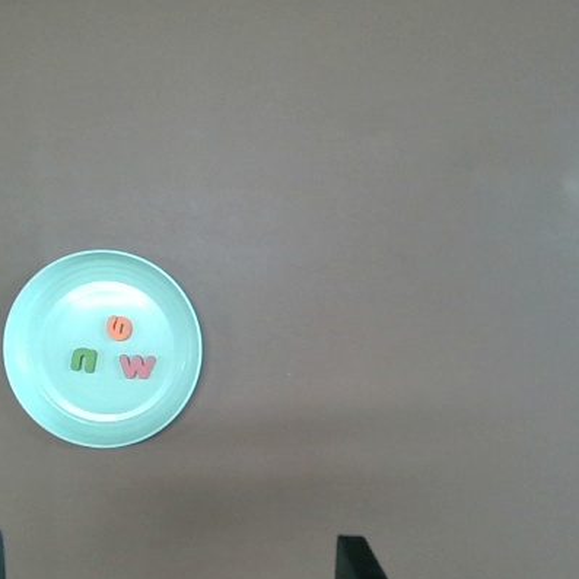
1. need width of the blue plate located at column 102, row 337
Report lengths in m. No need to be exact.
I'd put it at 0.20m.
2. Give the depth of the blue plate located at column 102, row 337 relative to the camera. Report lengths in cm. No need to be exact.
It's roughly 58cm from the lens.
